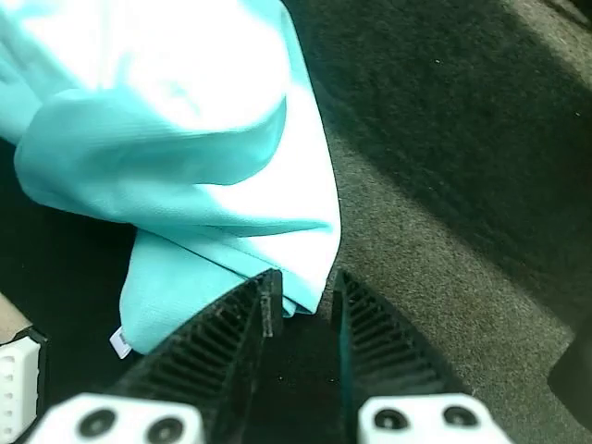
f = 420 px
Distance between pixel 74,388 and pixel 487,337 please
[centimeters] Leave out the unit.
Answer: 25.4
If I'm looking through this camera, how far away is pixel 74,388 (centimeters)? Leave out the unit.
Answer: 26.1
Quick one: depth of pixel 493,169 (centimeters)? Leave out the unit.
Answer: 23.8
